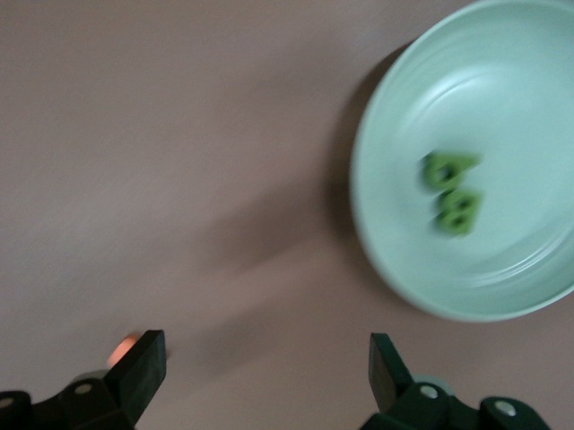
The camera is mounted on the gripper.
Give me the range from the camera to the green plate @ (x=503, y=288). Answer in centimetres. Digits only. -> 24.4
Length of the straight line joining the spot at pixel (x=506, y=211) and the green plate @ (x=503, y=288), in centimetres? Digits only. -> 5.4
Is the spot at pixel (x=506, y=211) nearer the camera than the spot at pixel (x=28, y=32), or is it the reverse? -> spot at pixel (x=28, y=32)
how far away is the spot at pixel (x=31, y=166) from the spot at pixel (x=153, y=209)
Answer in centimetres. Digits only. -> 7.5
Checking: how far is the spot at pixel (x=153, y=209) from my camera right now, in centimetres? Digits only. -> 22.2
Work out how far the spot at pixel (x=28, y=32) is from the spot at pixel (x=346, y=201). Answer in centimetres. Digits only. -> 21.2
